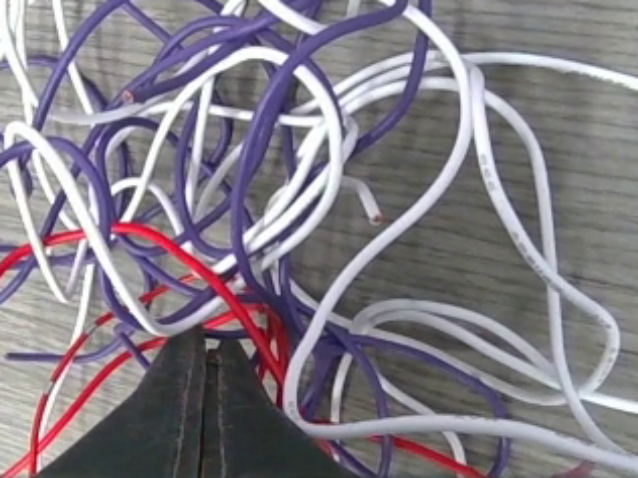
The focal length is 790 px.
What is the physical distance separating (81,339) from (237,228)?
74mm

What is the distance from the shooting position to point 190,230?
0.150 metres

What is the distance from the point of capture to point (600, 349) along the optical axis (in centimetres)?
14.6

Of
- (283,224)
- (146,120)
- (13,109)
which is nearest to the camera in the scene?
(283,224)

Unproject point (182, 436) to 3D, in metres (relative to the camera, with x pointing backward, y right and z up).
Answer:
(-0.092, -0.016, -0.024)

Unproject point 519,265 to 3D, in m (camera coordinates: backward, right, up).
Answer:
(-0.147, 0.036, -0.005)

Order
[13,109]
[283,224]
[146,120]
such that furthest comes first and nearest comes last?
1. [13,109]
2. [146,120]
3. [283,224]

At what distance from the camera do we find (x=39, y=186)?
18.0 centimetres

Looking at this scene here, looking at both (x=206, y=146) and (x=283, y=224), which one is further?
(x=206, y=146)

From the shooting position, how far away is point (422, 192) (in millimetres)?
150

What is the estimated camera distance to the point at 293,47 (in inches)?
5.34

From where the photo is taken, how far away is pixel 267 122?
13.6cm

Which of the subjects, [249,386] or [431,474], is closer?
[249,386]

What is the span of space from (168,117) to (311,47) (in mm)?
35

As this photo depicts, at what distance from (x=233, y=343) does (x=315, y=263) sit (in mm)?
31

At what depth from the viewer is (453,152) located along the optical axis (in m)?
0.134

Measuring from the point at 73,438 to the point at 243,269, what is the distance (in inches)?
3.69

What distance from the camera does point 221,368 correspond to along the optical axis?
0.122 metres

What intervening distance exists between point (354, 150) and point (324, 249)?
2.5cm

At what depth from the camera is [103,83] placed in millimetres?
170

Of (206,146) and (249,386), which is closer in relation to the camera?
(249,386)

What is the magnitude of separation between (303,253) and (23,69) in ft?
0.222

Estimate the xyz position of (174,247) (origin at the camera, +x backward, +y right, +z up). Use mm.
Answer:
(-139, -26, -1)
